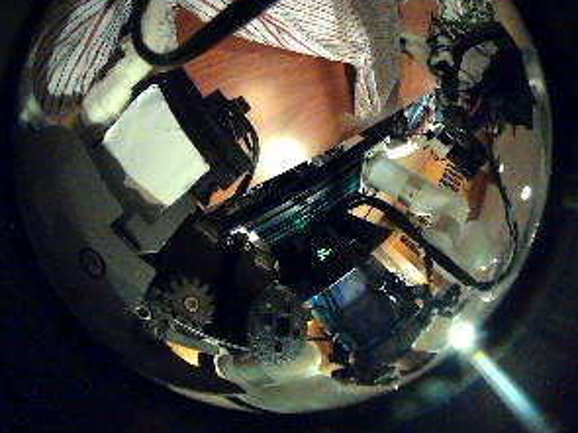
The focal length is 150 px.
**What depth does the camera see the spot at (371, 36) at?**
About 3.0in

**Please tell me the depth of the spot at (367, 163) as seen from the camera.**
About 14.8in

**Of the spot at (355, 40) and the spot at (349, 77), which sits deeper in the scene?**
The spot at (349, 77)

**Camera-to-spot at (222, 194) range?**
About 6.8in

